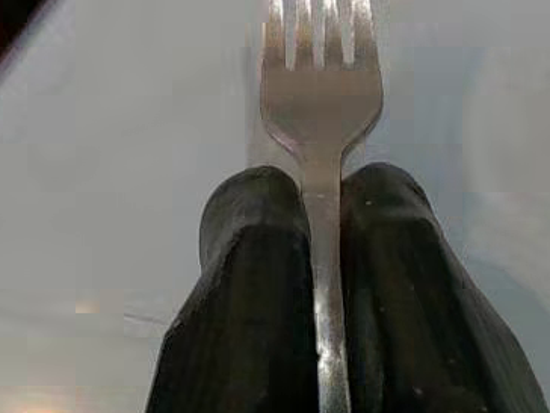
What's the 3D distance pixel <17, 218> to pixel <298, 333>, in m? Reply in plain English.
roughly 0.10 metres
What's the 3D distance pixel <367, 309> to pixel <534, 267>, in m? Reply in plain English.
roughly 0.05 metres
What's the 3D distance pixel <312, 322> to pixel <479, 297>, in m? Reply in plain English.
roughly 0.02 metres
